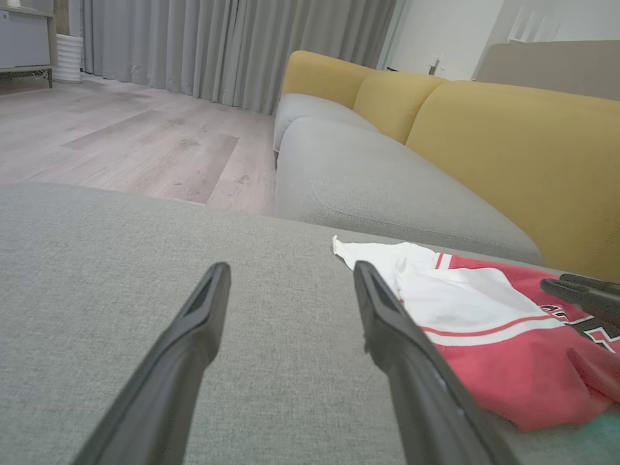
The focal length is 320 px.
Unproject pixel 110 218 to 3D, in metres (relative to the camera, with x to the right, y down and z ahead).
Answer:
(-0.203, -0.014, 0.308)

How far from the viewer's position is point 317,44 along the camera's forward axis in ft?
10.523

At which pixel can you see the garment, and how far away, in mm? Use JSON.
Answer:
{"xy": [458, 303], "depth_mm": 261}

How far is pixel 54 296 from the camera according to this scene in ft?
0.668

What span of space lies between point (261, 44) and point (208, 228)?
3.392 metres

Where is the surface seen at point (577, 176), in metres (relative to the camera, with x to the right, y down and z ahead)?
(0.607, -0.127, 0.740)

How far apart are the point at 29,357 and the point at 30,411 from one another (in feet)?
0.117

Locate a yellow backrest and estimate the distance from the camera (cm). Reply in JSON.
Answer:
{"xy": [523, 148], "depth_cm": 90.7}

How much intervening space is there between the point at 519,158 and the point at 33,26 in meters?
2.775

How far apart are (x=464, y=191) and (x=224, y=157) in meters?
1.291

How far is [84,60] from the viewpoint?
2966 mm

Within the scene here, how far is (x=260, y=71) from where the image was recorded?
325.6 cm

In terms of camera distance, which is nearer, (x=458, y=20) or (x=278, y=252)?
(x=278, y=252)

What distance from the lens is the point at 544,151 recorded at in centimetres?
84.2

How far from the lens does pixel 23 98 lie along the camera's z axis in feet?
5.996

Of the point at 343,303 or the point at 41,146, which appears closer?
the point at 343,303

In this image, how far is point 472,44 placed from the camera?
177.0 cm

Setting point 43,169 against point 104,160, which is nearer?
point 43,169

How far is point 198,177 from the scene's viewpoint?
143.3 cm
